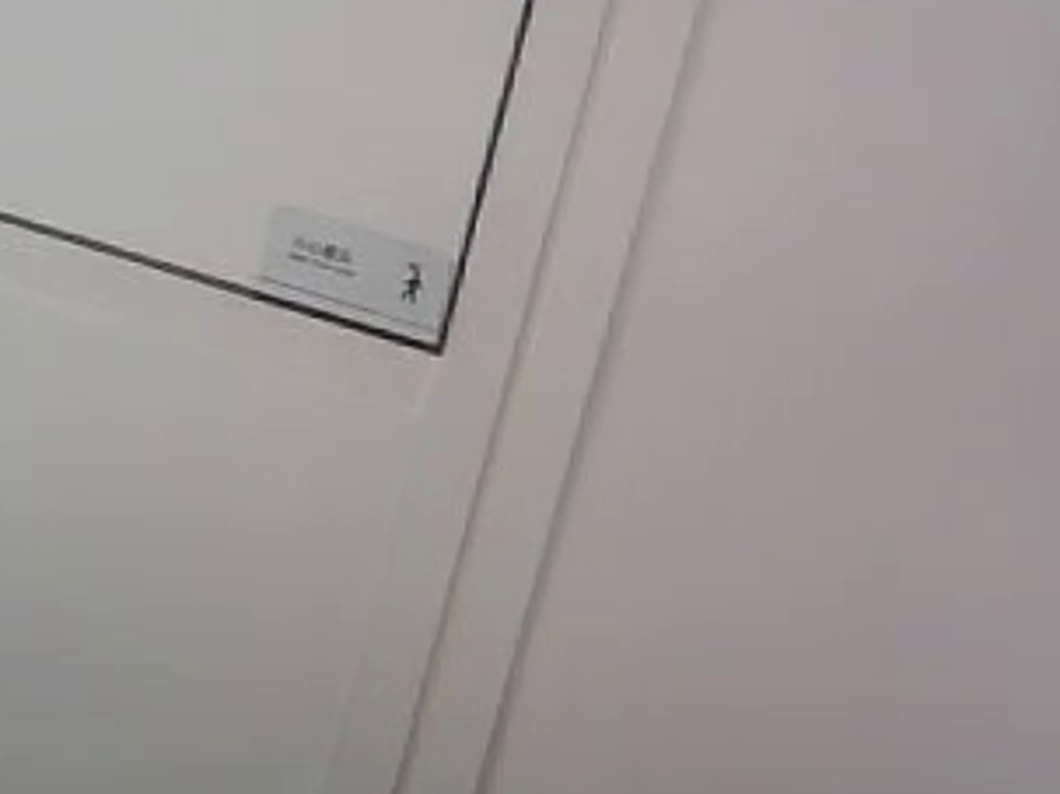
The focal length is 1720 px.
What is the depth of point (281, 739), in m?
1.29
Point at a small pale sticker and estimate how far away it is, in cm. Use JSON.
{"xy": [351, 271], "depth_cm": 123.7}
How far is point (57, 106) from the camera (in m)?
1.28
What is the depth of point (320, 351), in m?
1.25
